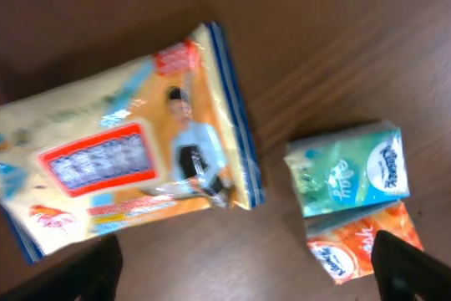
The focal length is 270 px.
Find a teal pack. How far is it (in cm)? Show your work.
Location: (347, 166)
Endpoints: (293, 180), (403, 157)
Size in the image = √((403 - 293)² + (180 - 157)²) = 112 px
True size ≈ 7.2 cm
Depth = focal length · true size / size in the image = 270 · 7.2 / 112 = 17.4 cm
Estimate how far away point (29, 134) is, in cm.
19.8
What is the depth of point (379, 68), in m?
0.18
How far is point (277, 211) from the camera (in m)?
0.23
